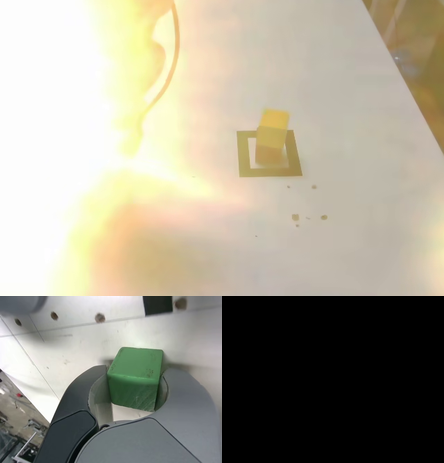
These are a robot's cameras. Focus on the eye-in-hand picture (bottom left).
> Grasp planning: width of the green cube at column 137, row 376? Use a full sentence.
Edge to edge, the green cube at column 137, row 376 spans 1.5 in.
